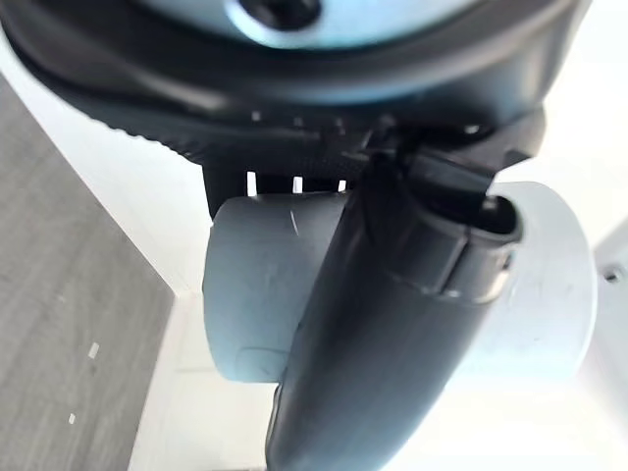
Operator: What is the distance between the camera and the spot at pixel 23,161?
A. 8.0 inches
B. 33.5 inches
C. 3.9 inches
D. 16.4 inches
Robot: B
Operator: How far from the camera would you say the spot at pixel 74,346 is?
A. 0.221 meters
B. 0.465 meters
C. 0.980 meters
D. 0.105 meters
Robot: C
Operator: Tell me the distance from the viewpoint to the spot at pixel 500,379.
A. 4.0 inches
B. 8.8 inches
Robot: A
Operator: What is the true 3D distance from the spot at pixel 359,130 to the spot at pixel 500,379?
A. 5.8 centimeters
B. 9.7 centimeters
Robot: B
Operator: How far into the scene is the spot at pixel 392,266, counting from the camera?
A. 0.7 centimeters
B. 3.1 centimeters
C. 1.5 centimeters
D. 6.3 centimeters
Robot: D
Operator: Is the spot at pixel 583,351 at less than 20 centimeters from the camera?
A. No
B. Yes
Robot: B
